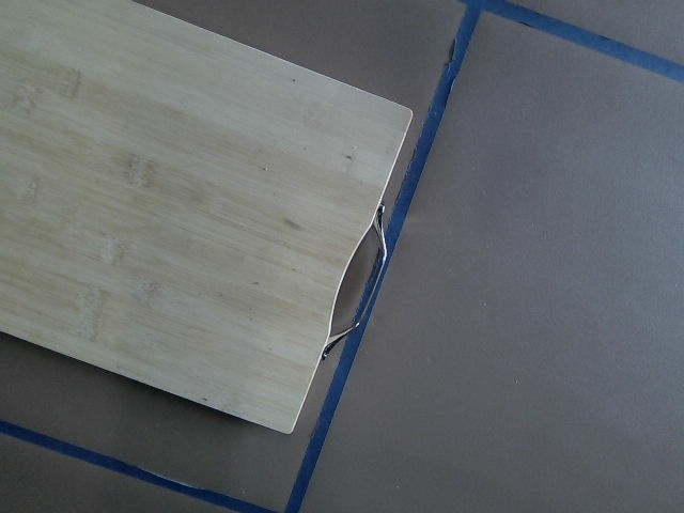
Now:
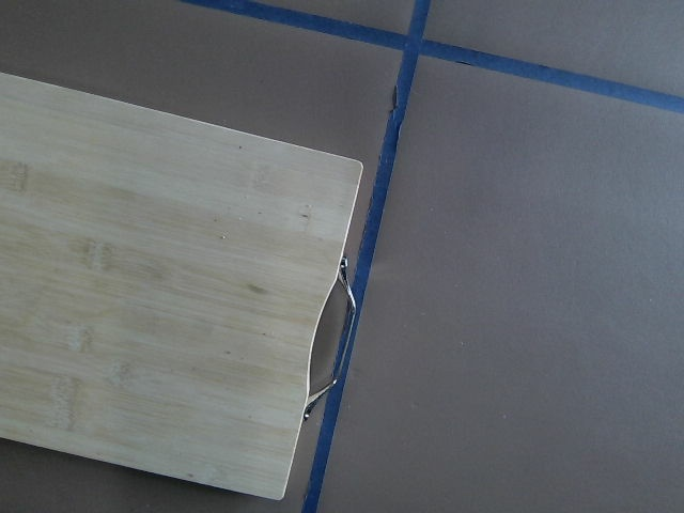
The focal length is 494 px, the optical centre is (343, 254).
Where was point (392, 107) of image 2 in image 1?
[448, 60]
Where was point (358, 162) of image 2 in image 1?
[409, 110]
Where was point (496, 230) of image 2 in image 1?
[534, 196]
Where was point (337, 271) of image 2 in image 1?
[373, 217]
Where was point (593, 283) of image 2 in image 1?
[623, 261]
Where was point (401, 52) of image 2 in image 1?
[464, 6]
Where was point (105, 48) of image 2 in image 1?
out of view
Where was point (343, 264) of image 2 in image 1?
[380, 211]
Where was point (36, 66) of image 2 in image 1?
out of view
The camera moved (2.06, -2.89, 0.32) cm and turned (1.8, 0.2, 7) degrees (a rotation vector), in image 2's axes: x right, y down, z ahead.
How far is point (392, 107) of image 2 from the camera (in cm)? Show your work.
Same point in image 1: (448, 60)
Lens distortion: small
Without the rotation = (448, 60) rotated by (-1.8, -0.2, -7) degrees = (422, 67)
Shift in y = 67 - 107 = -40 px
Pixels from centre = 67 - 254 = -187 px
Depth = (focal length · move down - pixels from centre · move ahead) / shift = (494 · (-2.89) - (-187) · 0.32) / (-40) = (-1427.66 - (-59.84)) / (-40) = -1367.82 / (-40) = 34.2 cm
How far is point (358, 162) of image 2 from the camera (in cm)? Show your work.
Same point in image 1: (409, 110)
Lens distortion: small
Without the rotation = (409, 110) rotated by (-1.8, -0.2, -7) degrees = (390, 120)
Shift in y = 120 - 162 = -42 px
Pixels from centre = 120 - 254 = -134 px
Depth = (focal length · move down - pixels from centre · move ahead) / shift = (494 · (-2.89) - (-134) · 0.32) / (-42) = (-1427.66 - (-42.88)) / (-42) = -1384.78 / (-42) = 33.0 cm
